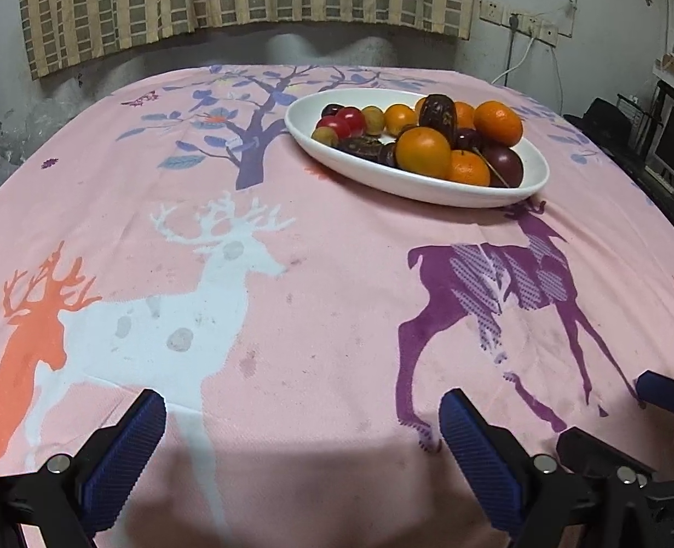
Find the depth of the white oval plate located at (421, 186). Report lengths in centimetres. -> 20.7 centimetres
Give me the difference in range between the dark plum located at (503, 165) and the pink deer-print tablecloth located at (306, 279), the first being farther. Report lengths in centimetres. -> 4.4 centimetres
Which one is more distant from the lens: the point at (283, 396) or the wrinkled dark passion fruit located at (437, 113)? -> the wrinkled dark passion fruit located at (437, 113)
Pick the farther one: the point at (440, 290) or the point at (464, 56). -> the point at (464, 56)
What's the depth of the point at (215, 438) in this frame (centimetres)? -> 11.8 centimetres
So how far away from us is the point at (552, 262) in this picture (centimetres)? -> 21.6 centimetres
please estimate depth for the point at (122, 400)
Report lengths in centimetres. -> 12.2 centimetres
Give the depth of the point at (225, 432) relative to the camera. Report lengths in centimetres. -> 12.0 centimetres
